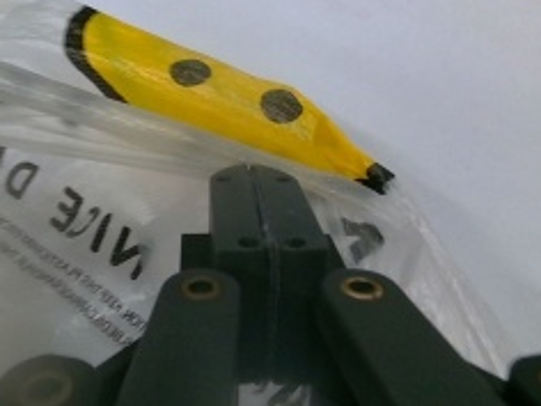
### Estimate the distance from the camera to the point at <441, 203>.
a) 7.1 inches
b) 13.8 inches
a) 7.1 inches

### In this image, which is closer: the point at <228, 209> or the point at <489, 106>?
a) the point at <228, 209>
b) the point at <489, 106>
a) the point at <228, 209>

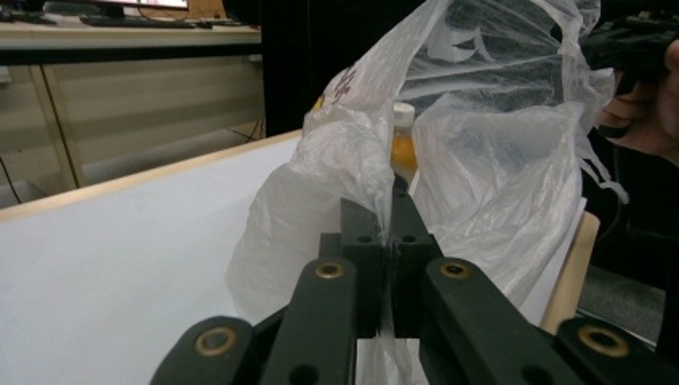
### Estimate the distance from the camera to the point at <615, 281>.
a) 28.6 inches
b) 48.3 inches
b) 48.3 inches

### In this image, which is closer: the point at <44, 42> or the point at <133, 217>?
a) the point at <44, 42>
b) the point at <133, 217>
b) the point at <133, 217>

